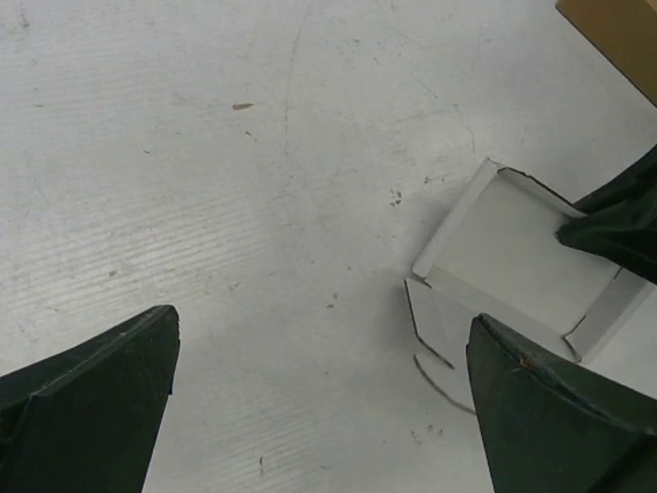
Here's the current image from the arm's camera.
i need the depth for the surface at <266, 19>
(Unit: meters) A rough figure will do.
Looks like 0.34 meters.
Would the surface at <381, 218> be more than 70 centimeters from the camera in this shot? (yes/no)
no
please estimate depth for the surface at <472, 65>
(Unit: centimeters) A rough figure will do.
Approximately 38 centimeters.
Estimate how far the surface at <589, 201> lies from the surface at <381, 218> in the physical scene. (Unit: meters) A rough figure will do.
They're about 0.13 meters apart.
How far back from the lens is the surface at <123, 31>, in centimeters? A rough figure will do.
Estimated at 31 centimeters.
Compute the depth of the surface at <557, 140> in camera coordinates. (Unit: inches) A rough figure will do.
Roughly 15 inches.
